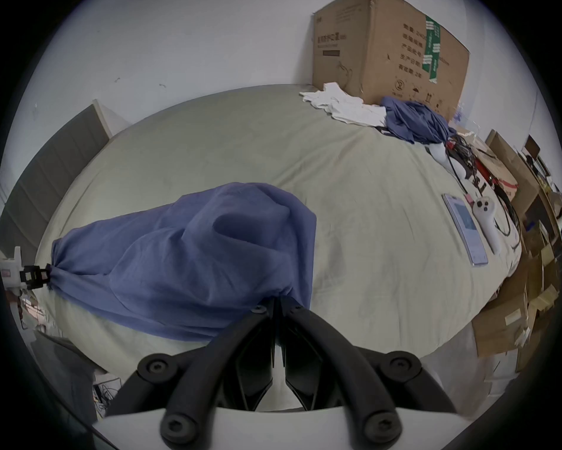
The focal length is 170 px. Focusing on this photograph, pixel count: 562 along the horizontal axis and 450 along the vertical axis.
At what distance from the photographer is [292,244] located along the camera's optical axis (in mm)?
149

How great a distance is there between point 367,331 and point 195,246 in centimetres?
17.2

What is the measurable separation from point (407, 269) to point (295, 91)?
797 millimetres

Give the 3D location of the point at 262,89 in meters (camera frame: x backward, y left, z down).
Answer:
(-0.668, 0.091, -0.684)

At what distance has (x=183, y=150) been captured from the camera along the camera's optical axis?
0.311 metres

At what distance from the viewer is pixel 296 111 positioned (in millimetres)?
412

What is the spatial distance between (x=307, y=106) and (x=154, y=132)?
0.551 metres

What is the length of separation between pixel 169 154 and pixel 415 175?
0.522 metres

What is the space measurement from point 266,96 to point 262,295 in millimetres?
724

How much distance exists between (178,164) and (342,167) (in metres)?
0.303

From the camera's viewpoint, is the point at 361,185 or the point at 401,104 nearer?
the point at 361,185

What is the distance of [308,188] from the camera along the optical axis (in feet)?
0.724

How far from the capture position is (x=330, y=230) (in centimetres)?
18.4

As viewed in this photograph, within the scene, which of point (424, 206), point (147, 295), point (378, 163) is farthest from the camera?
point (378, 163)

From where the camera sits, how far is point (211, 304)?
11.2 centimetres

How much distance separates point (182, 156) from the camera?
0.297 m

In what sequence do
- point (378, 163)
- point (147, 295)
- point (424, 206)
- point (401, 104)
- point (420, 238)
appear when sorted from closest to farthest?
point (147, 295), point (420, 238), point (424, 206), point (378, 163), point (401, 104)

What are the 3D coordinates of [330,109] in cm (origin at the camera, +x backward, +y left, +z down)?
(-40.2, -14.4, -33.6)

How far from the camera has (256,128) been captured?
1.135 feet

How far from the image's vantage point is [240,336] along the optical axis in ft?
0.205

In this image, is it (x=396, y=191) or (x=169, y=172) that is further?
(x=169, y=172)

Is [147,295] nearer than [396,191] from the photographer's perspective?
Yes

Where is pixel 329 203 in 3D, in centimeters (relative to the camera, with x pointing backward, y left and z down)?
(-20.6, -6.2, -2.8)
